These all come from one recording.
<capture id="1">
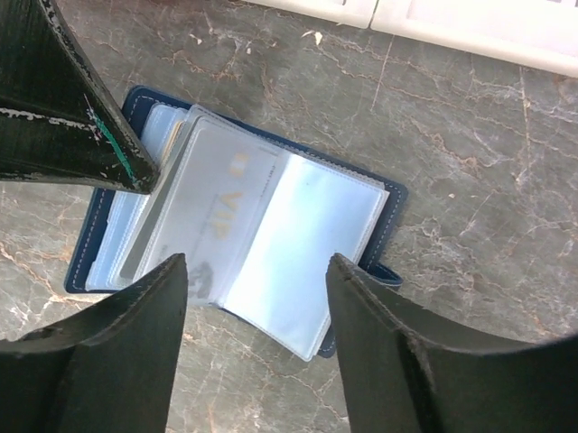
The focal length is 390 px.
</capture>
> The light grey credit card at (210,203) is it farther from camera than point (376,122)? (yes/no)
No
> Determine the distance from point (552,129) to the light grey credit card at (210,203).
Point (552,129) and the light grey credit card at (210,203) are 199 millimetres apart.
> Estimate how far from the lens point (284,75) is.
The depth of point (284,75) is 234 millimetres.
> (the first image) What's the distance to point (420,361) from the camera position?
Along the camera's viewing axis, point (420,361) is 64 millimetres out.
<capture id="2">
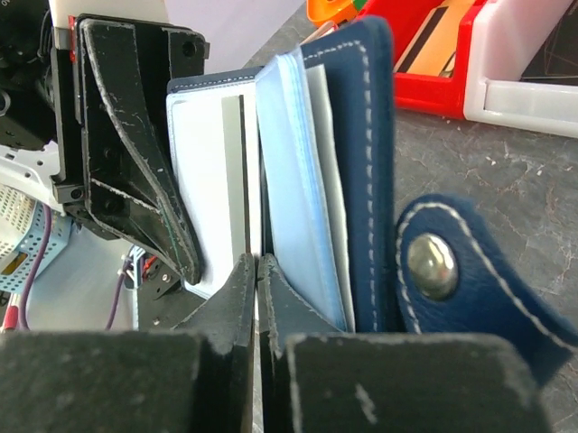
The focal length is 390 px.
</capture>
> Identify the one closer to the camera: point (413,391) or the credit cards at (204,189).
Of point (413,391) and the credit cards at (204,189), the camera is closer to point (413,391).
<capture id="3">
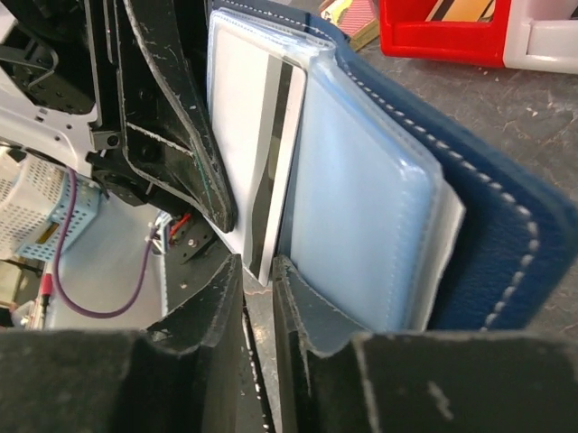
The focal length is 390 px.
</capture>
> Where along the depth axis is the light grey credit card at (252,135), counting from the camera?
From the viewpoint of this photo, the light grey credit card at (252,135) is 138 millimetres away.
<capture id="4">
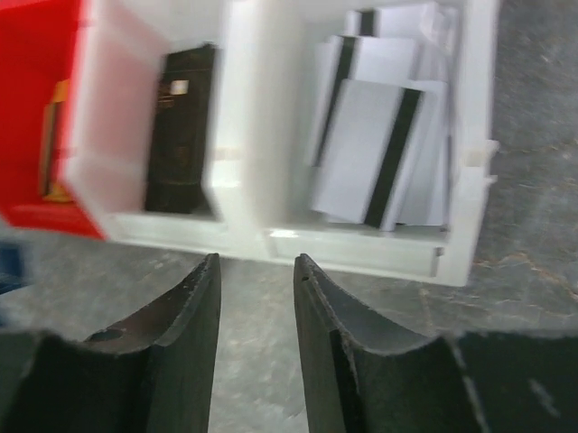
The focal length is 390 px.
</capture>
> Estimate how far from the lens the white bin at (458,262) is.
Measured from the camera, the white bin at (458,262) is 195 millimetres away.
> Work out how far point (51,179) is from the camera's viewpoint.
Point (51,179) has a depth from the camera of 331 millimetres.
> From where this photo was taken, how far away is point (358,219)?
The distance between the camera and point (358,219) comes out to 243 millimetres.
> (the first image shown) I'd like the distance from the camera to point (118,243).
Seen from the camera, point (118,243) lies at a depth of 171 millimetres.
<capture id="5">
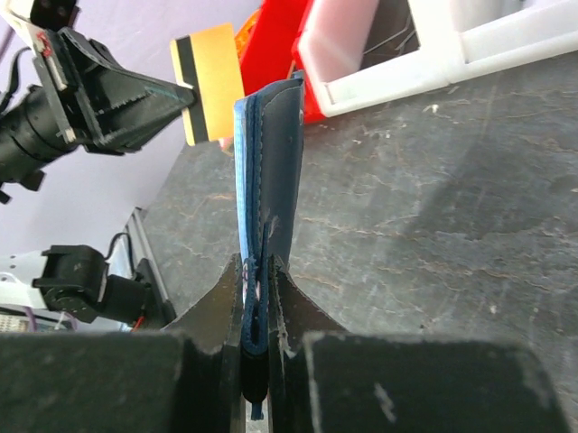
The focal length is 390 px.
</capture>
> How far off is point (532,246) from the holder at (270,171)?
As the crow flies, the holder at (270,171) to point (532,246) is 171 millimetres.
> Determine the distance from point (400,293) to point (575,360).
The 3D distance between point (400,293) and point (575,360) comes to 99 millimetres.
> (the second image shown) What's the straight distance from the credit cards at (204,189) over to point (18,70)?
The real-world distance between the credit cards at (204,189) and point (18,70) is approximately 167 millimetres.
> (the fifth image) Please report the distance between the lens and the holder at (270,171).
The camera is separated from the holder at (270,171) by 120 millimetres.
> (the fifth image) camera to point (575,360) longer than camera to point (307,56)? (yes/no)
No
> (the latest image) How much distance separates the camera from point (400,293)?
From the lens, point (400,293) is about 267 millimetres away.
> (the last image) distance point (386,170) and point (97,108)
The Euclidean distance from point (386,170) to point (97,108) measures 237 millimetres.
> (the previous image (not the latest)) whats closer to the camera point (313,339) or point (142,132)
Of point (313,339) and point (142,132), the camera is closer to point (313,339).
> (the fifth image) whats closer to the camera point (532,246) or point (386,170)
Checking point (532,246) against point (386,170), the one with less depth is point (532,246).
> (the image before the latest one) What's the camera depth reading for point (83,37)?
The image puts point (83,37) at a depth of 249 millimetres.
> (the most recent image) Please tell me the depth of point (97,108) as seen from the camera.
The range from the camera to point (97,108) is 303 millimetres.
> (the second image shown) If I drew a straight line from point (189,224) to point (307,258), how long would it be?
The distance separating point (189,224) and point (307,258) is roughly 77 millimetres.
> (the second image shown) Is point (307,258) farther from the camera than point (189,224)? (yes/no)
No
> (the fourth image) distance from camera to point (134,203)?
The estimated depth of point (134,203) from the camera is 291 millimetres.
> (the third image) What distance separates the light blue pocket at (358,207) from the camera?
The light blue pocket at (358,207) sits 100 millimetres from the camera.
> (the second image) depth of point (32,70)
Along the camera's viewing axis, point (32,70) is 232 millimetres out.
